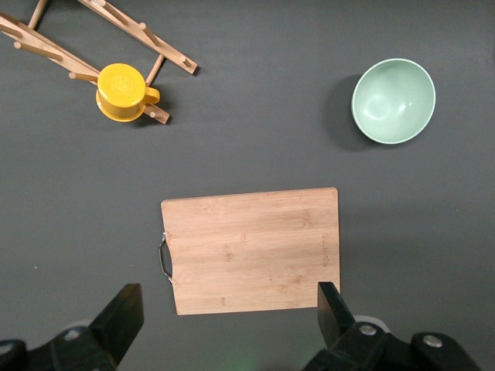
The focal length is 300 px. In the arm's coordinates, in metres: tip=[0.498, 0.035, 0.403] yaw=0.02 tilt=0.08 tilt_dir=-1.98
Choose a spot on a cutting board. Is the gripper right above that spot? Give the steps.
Cutting board: pixel (250, 251)
Going straight down, the gripper lands at: (251, 187)
Gap right in the image ≈ -0.004 m
Gap up in the image ≈ -0.122 m
Image right, in the arm's axes = (cos(yaw), sin(yaw)) = (cos(0.02), sin(0.02)) = (1.000, 0.020)
Image up, in the arm's axes = (-sin(yaw), cos(yaw)) = (-0.020, 1.000)
Move = gap right · image right + gap up · image up = -0.004 · (1.000, 0.020) + (-0.122) · (-0.020, 1.000) = (-0.002, -0.122) m
New position = tip + move = (0.498, 0.035) + (-0.002, -0.122) = (0.496, -0.087) m
Length of the move = √((-0.002)² + (-0.122)²) = 0.122 m
Lined up (within 0.02 m)? 0.122 ≥ 0.02, so no
